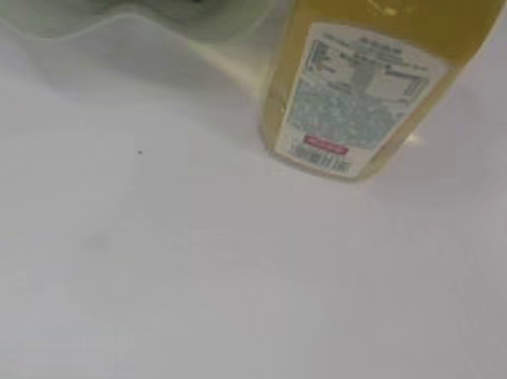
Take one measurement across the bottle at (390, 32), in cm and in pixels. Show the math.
Actual size ≈ 5.3 cm
Edge pixels: (296, 7), (472, 55)
Size in the image = √((472 − 296)² + (55 − 7)²) = 182 px
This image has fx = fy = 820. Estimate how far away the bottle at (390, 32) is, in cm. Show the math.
Depth = focal length × actual size / size in the image = 820 × 5.3 / 182 = 23.9 cm
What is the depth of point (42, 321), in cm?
33.6
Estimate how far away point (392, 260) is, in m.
0.355
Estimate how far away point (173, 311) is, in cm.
34.2
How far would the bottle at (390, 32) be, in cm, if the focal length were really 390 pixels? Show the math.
Depth = focal length × actual size / size in the image = 390 × 5.3 / 182 = 11.4 cm
